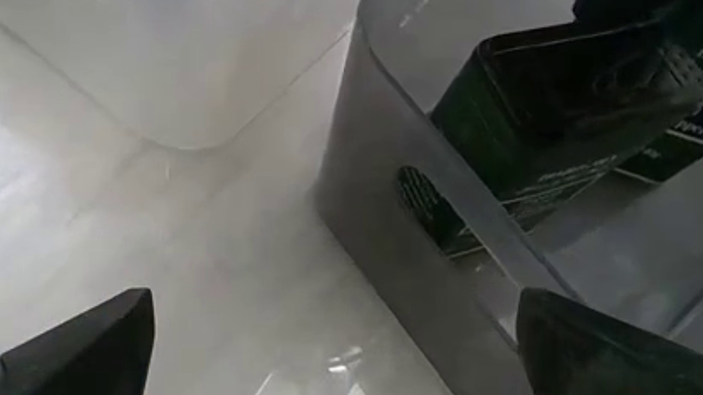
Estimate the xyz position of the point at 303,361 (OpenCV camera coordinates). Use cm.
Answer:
(-1.5, 5.2, 17.4)

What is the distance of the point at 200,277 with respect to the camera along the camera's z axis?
177 millimetres

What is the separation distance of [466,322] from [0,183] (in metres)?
0.153

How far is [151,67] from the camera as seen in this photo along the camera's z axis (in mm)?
152

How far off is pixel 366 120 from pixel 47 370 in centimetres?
9.6

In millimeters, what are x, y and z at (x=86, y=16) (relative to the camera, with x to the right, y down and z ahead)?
(-73, -50, 147)

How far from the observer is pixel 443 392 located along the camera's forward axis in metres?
0.183

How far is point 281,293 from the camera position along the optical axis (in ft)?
0.599

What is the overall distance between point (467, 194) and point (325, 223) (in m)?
0.081

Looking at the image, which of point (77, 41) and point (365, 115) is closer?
point (365, 115)

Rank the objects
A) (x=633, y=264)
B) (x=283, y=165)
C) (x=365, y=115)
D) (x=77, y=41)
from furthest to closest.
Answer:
(x=633, y=264) → (x=283, y=165) → (x=77, y=41) → (x=365, y=115)

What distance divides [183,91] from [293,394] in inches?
3.86

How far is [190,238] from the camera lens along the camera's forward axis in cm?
18.2

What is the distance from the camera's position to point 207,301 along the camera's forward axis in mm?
174

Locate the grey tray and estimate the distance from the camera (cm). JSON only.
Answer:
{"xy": [425, 165], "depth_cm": 13.1}

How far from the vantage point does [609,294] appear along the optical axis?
0.727ft

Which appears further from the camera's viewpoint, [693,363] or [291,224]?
[291,224]

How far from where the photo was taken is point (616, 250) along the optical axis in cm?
23.3
